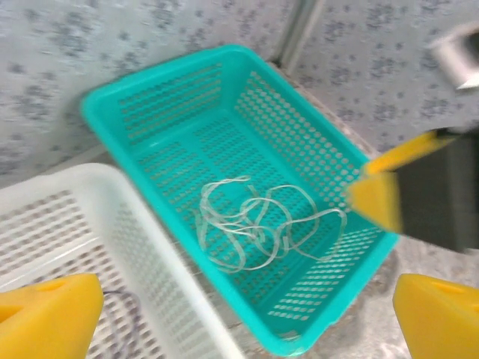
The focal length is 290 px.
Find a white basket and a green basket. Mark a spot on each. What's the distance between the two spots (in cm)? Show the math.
White basket: pixel (77, 220), depth ≈ 31.8 cm
Green basket: pixel (206, 116), depth ≈ 48.6 cm
Gap in the image plane ≈ 19.2 cm
Depth gap = 48.6 - 31.8 = 16.8 cm
Total distance = √(gap in the image plane² + depth gap²) = √(19.2² + 16.8²) = 25.5 cm
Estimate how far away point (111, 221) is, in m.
0.320
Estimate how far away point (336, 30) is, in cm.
55.6
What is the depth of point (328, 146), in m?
0.414
